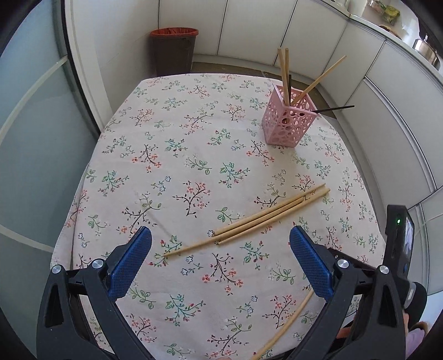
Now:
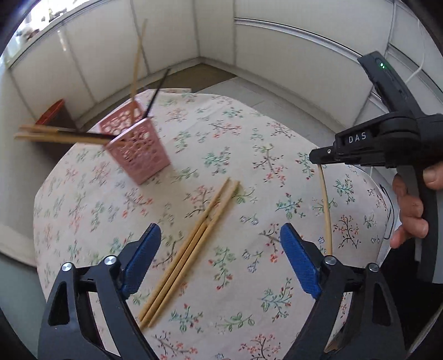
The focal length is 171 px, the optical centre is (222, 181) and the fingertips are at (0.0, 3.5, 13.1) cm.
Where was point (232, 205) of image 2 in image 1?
[319, 200]
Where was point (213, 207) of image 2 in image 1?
[310, 193]
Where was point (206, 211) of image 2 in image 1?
[305, 192]
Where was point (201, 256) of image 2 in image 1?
[291, 216]
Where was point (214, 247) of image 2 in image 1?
[300, 216]
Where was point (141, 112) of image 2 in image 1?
[311, 106]
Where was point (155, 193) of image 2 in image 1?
[277, 157]
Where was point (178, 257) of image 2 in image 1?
[276, 208]
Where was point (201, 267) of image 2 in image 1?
[287, 222]
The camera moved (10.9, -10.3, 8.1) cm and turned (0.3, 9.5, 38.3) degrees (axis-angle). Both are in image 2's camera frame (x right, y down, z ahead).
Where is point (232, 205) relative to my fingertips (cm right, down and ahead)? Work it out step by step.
Match in image 1: (319, 200)
Lens distortion: too large to triangulate
Depth ≈ 23.2 cm
Right of the camera = (x − centre x) × depth / focal length = (232 − 222) × 23.2 / 171 = 1.4 cm
Down from the camera = (y − centre y) × depth / focal length = (205 − 181) × 23.2 / 171 = 3.3 cm
Offset = (right, down, depth) − fingertips = (1.4, 3.3, 23.2) − (0.0, 3.5, 13.1) = (1.4, -0.2, 10.1) cm
Between the fingers? no
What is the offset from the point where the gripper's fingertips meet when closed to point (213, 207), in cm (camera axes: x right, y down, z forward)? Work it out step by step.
Match in image 1: (310, 193)
Lens distortion: too large to triangulate
Depth ≈ 23.2 cm
Right of the camera = (x − centre x) × depth / focal length = (213 − 222) × 23.2 / 171 = -1.2 cm
Down from the camera = (y − centre y) × depth / focal length = (207 − 181) × 23.2 / 171 = 3.5 cm
Offset = (right, down, depth) − fingertips = (-1.2, 3.5, 23.2) − (0.0, 3.5, 13.1) = (-1.2, 0.0, 10.1) cm
Between the fingers? no
